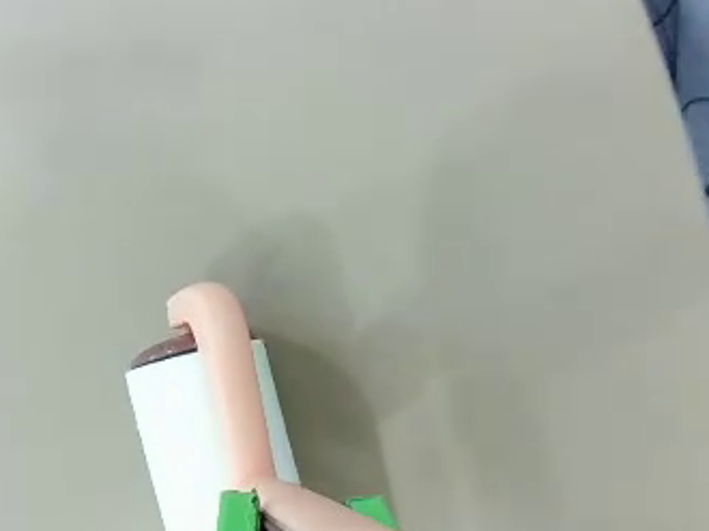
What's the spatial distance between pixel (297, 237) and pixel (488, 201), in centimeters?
6 cm

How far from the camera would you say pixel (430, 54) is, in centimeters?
24 cm

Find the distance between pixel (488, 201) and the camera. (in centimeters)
23 cm

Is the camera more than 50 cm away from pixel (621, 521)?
no

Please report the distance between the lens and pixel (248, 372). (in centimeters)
19 cm

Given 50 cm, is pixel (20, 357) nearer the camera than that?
yes

